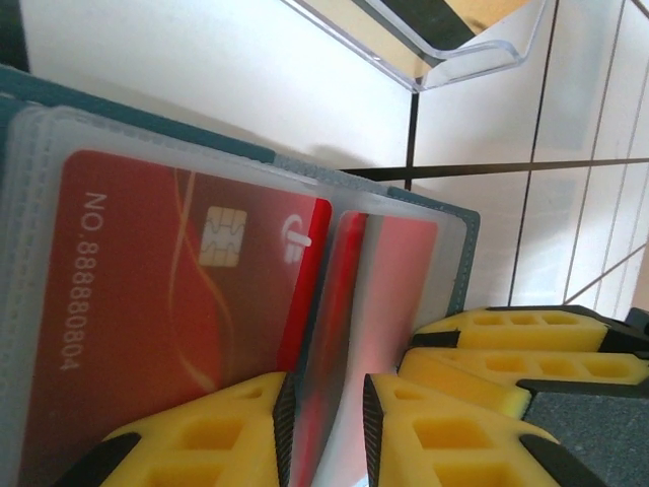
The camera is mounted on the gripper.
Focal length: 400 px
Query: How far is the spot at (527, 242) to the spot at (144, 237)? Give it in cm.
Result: 20.3
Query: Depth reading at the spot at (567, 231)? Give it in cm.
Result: 25.5
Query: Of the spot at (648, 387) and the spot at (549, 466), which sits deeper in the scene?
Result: spot at (648, 387)
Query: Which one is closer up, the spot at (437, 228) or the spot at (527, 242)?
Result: spot at (437, 228)
